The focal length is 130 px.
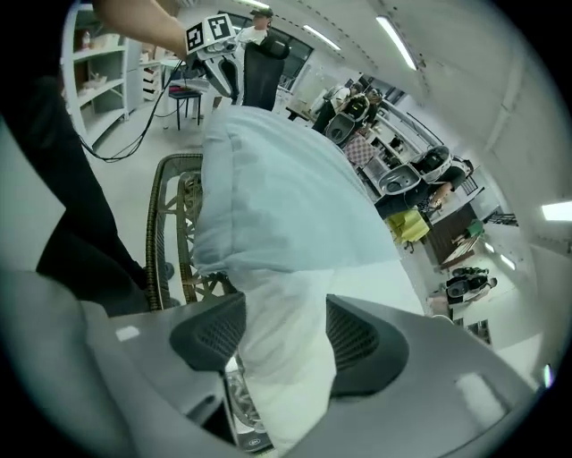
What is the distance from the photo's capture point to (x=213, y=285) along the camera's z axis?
0.624 ft

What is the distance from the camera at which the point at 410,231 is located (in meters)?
1.37

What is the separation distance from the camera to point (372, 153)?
6.734ft

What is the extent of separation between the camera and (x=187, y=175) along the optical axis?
0.25m

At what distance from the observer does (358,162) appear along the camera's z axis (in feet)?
7.25

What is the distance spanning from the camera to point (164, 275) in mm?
167

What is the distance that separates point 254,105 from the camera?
80.7cm

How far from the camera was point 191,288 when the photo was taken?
176mm

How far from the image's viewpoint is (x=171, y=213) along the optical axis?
0.683 feet
